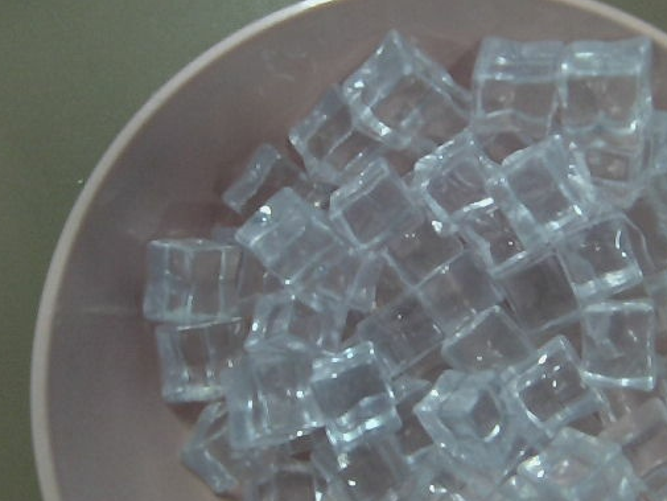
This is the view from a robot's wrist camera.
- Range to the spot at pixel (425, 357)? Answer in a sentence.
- It's 18.7 cm away.
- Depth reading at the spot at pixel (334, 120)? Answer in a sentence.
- The camera is 18.1 cm from the spot at pixel (334, 120).
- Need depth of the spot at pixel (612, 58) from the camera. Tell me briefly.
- 15.7 cm, roughly.
